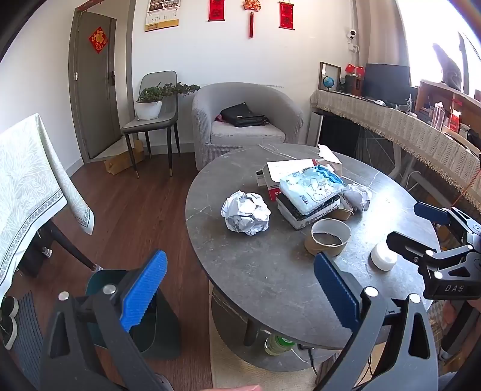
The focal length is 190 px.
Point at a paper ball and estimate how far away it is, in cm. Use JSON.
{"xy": [246, 213], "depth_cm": 19.3}
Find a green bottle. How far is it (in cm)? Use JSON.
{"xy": [278, 343], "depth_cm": 28.7}
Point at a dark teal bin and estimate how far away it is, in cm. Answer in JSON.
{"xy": [150, 316], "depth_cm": 52.7}
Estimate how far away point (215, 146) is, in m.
1.098
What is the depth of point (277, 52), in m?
1.243
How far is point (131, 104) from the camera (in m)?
1.386
